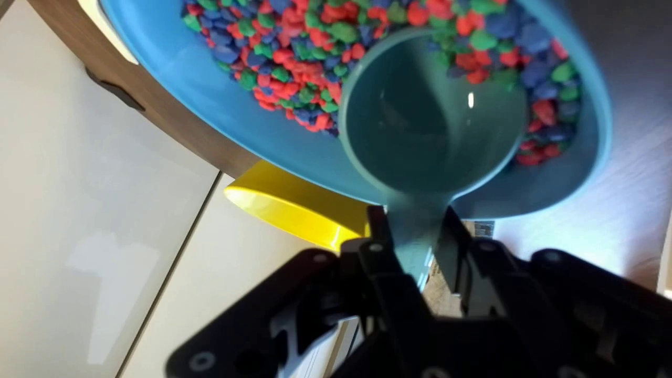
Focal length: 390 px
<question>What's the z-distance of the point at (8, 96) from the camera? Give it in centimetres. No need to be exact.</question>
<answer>140 centimetres</answer>
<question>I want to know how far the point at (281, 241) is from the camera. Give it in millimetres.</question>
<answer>2071 millimetres</answer>
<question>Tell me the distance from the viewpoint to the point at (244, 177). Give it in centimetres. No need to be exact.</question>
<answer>35 centimetres</answer>
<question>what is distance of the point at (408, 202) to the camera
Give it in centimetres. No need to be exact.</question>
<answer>14 centimetres</answer>
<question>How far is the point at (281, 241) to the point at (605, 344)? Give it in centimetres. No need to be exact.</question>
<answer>202 centimetres</answer>
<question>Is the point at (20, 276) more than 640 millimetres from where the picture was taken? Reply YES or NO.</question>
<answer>YES</answer>
